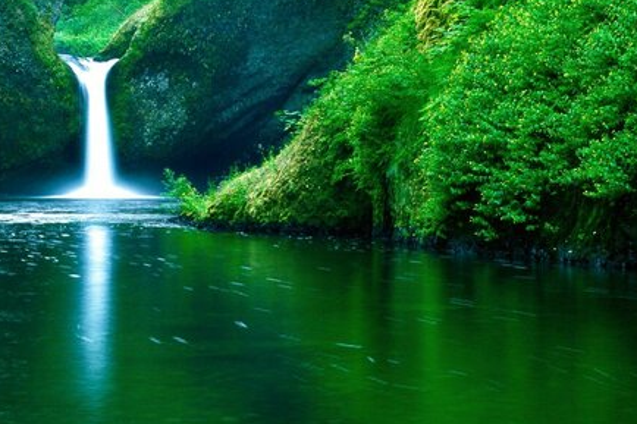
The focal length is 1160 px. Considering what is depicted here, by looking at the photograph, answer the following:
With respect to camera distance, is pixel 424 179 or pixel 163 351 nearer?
pixel 163 351

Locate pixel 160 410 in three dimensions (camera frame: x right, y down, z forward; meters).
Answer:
(-0.92, 1.15, 6.75)

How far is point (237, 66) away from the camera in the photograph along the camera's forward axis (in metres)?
37.5

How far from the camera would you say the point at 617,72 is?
1349 centimetres

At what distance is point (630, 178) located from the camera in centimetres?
1353

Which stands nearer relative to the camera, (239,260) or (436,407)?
(436,407)

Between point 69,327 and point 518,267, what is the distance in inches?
268

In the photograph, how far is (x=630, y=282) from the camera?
13.0 meters

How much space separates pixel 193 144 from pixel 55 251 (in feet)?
72.0

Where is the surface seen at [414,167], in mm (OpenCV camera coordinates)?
(1524, -699, 18429)

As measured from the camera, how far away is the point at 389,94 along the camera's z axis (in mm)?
19279

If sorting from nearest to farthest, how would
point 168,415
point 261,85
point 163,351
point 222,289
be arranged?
point 168,415
point 163,351
point 222,289
point 261,85

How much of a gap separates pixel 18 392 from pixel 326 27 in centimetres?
2948

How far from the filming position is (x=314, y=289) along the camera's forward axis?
1267cm

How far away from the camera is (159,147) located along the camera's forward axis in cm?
3873

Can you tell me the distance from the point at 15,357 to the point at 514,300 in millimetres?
5209

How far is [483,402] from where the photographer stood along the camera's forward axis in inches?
275

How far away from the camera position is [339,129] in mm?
21463

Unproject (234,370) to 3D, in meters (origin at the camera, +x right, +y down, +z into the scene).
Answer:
(-0.58, 1.08, 7.97)

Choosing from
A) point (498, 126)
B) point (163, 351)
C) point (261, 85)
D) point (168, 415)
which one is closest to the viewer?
point (168, 415)

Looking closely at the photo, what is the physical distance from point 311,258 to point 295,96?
21192mm

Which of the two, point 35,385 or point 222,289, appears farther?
point 222,289

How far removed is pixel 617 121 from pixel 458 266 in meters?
2.87
